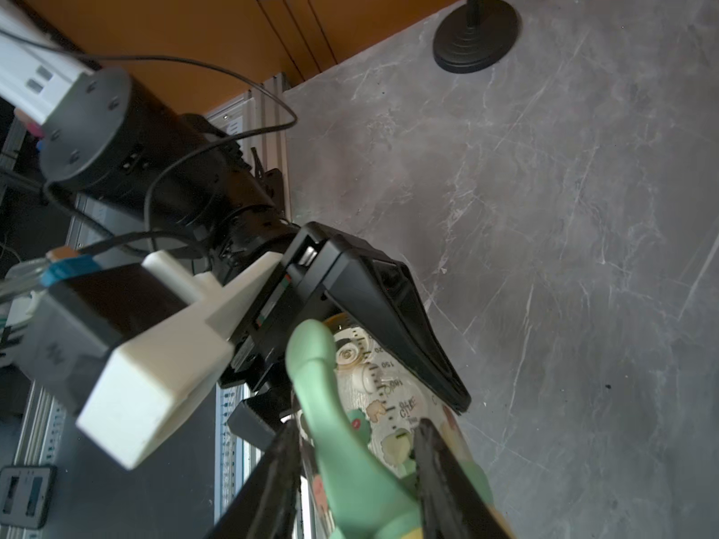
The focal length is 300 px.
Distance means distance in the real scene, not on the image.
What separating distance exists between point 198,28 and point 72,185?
0.506m

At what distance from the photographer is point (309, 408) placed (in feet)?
0.317

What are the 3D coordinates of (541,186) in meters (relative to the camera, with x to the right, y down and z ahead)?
(0.209, -0.089, 0.347)

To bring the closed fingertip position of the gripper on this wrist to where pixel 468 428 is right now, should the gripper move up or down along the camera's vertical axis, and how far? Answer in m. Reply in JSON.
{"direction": "down", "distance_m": 0.099}

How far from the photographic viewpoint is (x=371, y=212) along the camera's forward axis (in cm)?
41.8

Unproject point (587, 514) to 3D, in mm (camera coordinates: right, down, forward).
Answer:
(191, 190, 258)

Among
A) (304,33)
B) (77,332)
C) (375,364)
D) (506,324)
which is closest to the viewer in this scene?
(77,332)

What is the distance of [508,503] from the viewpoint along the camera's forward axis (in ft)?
0.911

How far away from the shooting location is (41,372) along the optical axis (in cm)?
8.1

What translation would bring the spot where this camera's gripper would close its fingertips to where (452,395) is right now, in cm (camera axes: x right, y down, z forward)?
(4.1, 0.2, 3.6)

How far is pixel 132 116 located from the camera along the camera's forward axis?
144mm

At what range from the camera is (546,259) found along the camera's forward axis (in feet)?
1.061

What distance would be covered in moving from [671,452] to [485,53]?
45.3cm

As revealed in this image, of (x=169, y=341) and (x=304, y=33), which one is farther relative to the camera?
(x=304, y=33)

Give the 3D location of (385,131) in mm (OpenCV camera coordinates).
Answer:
(39, -193, 450)

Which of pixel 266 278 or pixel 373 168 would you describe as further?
pixel 373 168

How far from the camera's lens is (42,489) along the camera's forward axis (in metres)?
0.470

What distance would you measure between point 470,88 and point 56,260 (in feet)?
1.547

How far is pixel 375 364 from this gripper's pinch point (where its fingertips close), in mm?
35

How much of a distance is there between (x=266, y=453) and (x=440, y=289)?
0.987ft

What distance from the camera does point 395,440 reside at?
109 millimetres

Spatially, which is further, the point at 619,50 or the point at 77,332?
the point at 619,50

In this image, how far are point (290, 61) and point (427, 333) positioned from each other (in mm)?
596

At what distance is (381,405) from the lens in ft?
0.385

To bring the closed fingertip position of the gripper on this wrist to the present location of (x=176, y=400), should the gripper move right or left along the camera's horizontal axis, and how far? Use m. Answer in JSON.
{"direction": "left", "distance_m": 0.046}

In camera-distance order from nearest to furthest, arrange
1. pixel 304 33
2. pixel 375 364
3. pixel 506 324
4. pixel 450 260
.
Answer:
pixel 375 364, pixel 506 324, pixel 450 260, pixel 304 33

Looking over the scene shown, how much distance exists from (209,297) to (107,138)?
10.0 centimetres
